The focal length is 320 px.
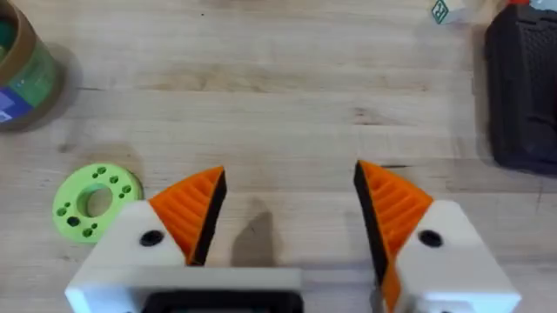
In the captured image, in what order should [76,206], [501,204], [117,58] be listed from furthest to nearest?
[117,58], [501,204], [76,206]

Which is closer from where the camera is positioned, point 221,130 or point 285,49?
point 221,130

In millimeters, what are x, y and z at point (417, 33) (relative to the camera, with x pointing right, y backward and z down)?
(208, -490, -183)

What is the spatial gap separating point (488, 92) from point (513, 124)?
3.65 inches

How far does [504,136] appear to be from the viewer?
39.6 cm

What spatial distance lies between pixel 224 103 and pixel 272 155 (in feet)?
0.321

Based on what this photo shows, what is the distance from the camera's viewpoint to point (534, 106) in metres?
0.379

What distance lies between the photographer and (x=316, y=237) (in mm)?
372

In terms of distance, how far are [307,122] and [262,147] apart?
2.77 inches

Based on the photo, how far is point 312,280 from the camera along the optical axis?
35.4 cm

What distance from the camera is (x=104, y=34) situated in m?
0.455

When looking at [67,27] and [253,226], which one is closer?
[253,226]

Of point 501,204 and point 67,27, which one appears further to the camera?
point 67,27

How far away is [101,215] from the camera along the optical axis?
0.360m

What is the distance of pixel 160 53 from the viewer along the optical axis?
1.471ft

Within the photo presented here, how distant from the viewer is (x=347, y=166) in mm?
406

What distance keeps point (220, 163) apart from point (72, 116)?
7.88 inches

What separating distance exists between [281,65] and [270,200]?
0.195 meters

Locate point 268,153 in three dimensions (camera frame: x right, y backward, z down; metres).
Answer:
(-0.018, -0.405, 0.002)

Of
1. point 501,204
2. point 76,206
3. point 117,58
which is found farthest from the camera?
point 117,58

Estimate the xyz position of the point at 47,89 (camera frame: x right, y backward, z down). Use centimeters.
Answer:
(-28.2, -38.2, -7.6)

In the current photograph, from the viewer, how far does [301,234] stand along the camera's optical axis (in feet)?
1.221

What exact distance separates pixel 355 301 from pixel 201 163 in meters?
0.240
